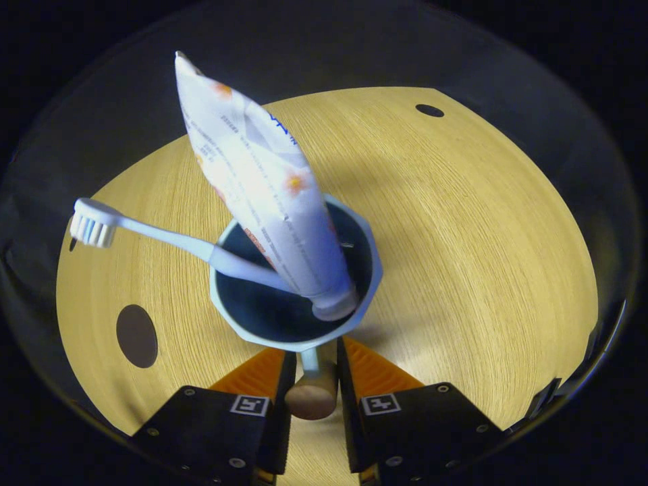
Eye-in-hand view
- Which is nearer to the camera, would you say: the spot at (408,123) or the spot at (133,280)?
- Pretty sure it's the spot at (133,280).
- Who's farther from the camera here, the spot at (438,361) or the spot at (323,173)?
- The spot at (323,173), I'd say.
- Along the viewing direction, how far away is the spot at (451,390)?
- Depth: 5.7 cm.
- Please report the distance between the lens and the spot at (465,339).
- Estimated at 13.5 cm.
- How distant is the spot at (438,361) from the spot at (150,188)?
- Somewhere around 40.9 cm.
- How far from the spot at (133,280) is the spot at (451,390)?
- Looks like 29.7 cm.
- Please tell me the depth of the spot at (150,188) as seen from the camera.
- 22.9 cm.
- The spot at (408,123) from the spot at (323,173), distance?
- About 16.6 cm.
